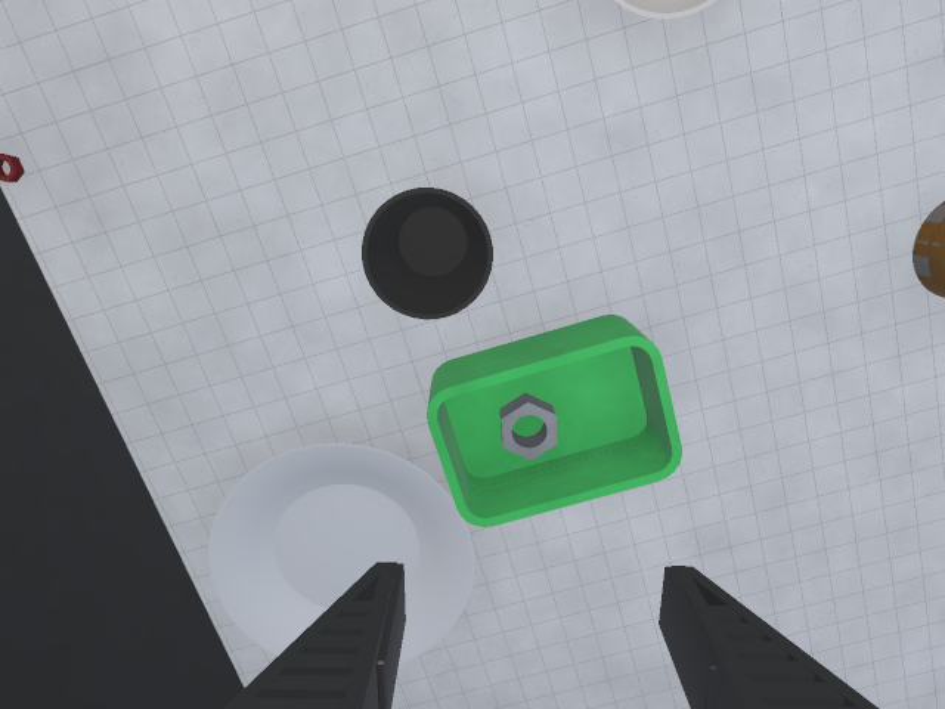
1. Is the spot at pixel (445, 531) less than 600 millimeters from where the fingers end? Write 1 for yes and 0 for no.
1
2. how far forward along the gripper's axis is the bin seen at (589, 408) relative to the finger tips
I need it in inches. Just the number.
13.1
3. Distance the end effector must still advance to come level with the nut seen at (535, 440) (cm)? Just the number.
31.9
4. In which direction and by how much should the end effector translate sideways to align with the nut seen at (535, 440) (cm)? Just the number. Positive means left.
-2.9
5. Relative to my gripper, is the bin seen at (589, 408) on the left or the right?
right
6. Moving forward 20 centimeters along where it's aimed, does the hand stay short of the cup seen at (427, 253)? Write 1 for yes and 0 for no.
1
